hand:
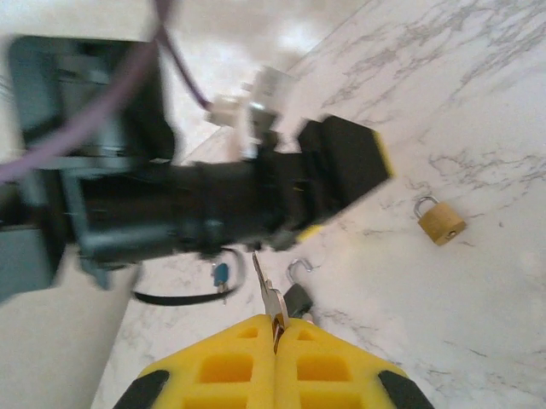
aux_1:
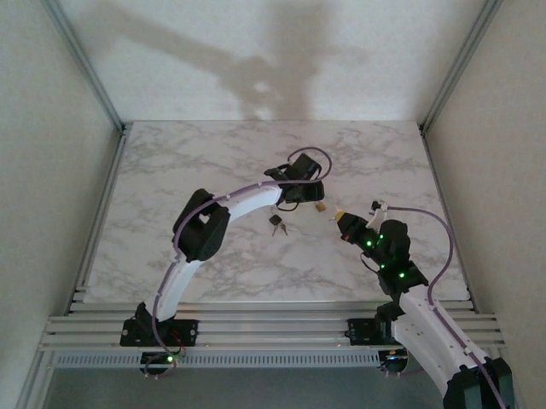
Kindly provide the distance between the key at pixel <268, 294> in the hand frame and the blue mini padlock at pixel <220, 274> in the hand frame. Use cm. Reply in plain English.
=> About 37.4 cm.
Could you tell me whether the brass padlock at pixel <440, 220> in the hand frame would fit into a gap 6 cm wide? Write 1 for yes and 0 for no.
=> 1
